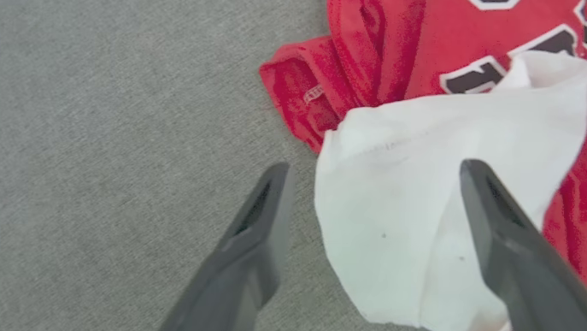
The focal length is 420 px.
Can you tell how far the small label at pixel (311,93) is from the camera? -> approx. 21.7 cm
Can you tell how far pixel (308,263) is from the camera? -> approx. 21.7 cm
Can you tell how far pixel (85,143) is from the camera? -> approx. 25.9 cm
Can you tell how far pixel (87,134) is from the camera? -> approx. 26.0 cm
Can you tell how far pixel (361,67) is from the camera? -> approx. 19.6 cm
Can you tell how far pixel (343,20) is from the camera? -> approx. 19.8 cm
